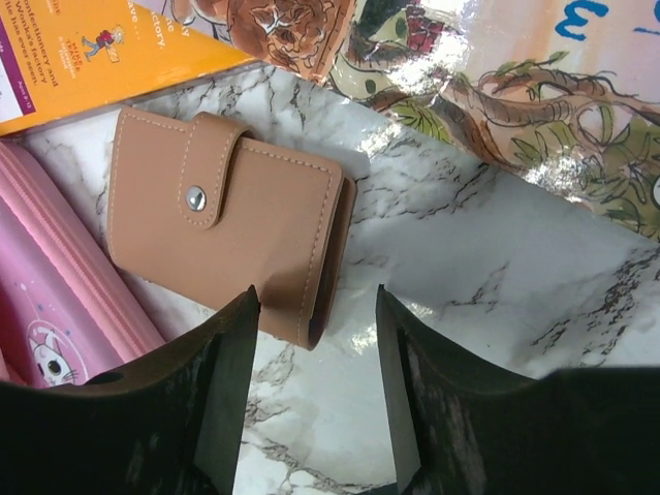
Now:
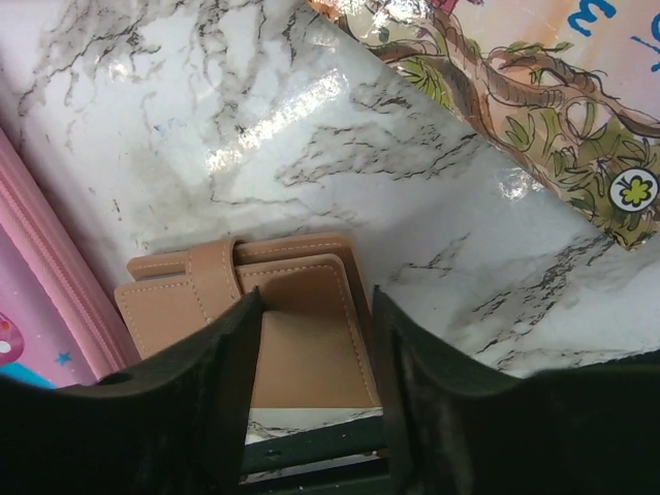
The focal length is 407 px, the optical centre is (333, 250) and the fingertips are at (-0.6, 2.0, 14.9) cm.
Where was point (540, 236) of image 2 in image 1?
[588, 255]
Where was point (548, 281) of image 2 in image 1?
[612, 303]
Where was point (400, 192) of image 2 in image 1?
[427, 230]
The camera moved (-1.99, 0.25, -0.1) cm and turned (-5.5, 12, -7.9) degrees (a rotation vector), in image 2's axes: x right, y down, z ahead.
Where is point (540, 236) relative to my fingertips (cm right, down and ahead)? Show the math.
In image 1: (588, 255)
Lens distortion: small
Corrected for the turn = (588, 255) rotated by (5.5, -12, 7.9) degrees = (482, 243)
Shift in x = 482 - 540 = -58 px
Pixels from centre = 482 - 333 = 149 px
Depth = (focal length × move right - pixels from centre × move ahead) / shift = (407 × (-1.99) - 149 × (-0.1)) / (-58) = (-809.93 - (-14.9)) / (-58) = -795.03 / (-58) = 13.7 cm
Right of the camera = (x - centre x) × depth / focal length = (540 - 333) × 13.7 / 407 = 7.0 cm
Down from the camera = (y - centre y) × depth / focal length = (236 - 250) × 13.7 / 407 = -0.5 cm
Offset = (right, down, depth) - fingertips = (7.0, -0.5, 13.7) - (-0.6, 2.0, 14.9) = (7.6, -2.5, -1.2) cm
Between the fingers? no
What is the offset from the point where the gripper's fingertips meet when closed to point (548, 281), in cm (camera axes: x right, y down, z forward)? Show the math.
In image 1: (612, 303)
Lens distortion: small
Corrected for the turn = (612, 303) rotated by (5.5, -12, 7.9) degrees = (493, 288)
Shift in x = 493 - 548 = -55 px
Pixels from centre = 493 - 333 = 160 px
Depth = (focal length × move right - pixels from centre × move ahead) / shift = (407 × (-1.99) - 160 × (-0.1)) / (-55) = (-809.93 - (-16)) / (-55) = -793.93 / (-55) = 14.4 cm
Right of the camera = (x - centre x) × depth / focal length = (548 - 333) × 14.4 / 407 = 7.6 cm
Down from the camera = (y - centre y) × depth / focal length = (281 - 250) × 14.4 / 407 = 1.1 cm
Offset = (right, down, depth) - fingertips = (7.6, 1.1, 14.4) - (-0.6, 2.0, 14.9) = (8.2, -0.9, -0.5) cm
Between the fingers? no
